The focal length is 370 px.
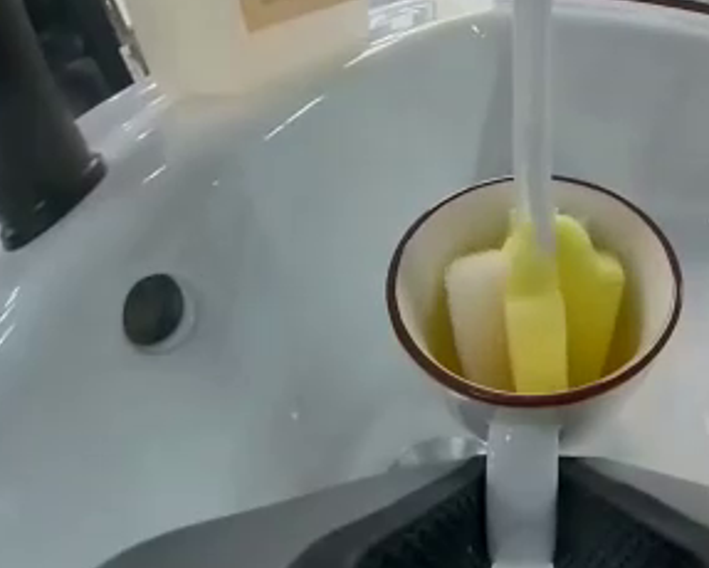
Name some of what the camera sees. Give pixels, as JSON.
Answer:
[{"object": "upright cup", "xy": [650, 295]}]

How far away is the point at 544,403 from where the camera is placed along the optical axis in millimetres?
76

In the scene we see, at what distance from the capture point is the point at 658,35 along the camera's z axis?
6.08 inches

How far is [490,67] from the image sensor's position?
0.215m

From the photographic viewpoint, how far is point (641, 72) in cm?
17.0

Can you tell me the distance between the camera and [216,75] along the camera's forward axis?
6.00 inches

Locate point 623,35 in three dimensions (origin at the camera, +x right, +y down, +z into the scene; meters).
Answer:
(0.157, -0.167, 0.168)

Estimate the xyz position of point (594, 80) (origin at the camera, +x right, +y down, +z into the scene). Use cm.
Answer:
(14.6, -14.0, 19.0)

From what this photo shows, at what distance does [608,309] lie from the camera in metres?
0.088

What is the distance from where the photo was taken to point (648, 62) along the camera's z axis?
0.539ft

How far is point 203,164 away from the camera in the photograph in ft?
0.483
